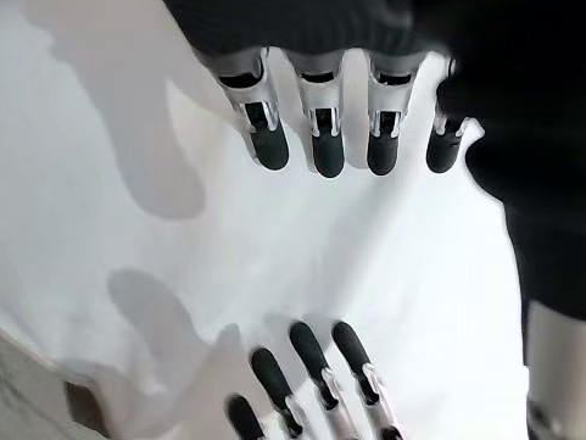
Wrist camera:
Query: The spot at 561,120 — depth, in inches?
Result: approx. 1.9 in
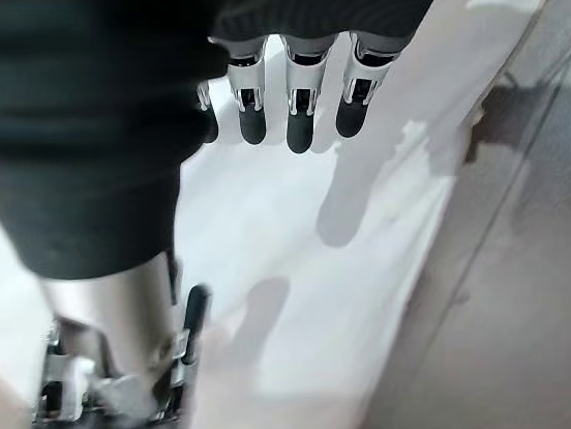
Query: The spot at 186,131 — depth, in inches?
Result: approx. 2.3 in
